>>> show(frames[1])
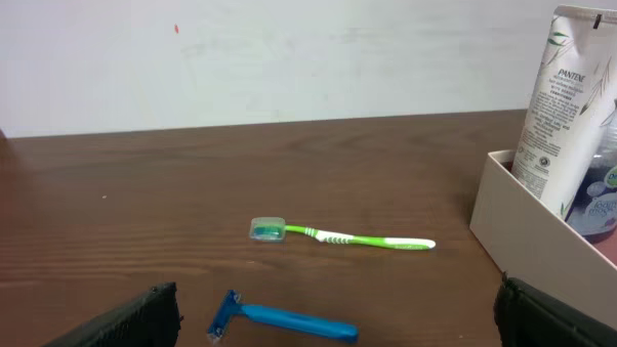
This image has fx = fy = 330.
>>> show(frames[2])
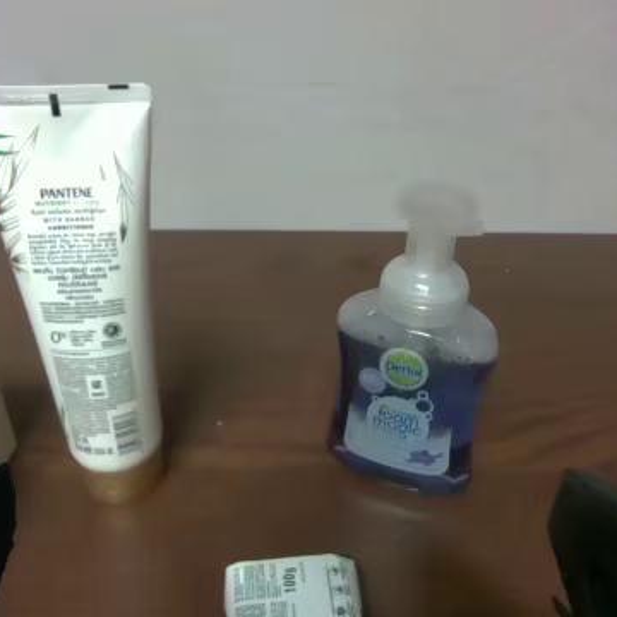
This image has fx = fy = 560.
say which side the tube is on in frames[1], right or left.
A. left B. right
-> B.
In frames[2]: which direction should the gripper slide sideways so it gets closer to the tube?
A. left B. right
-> A.
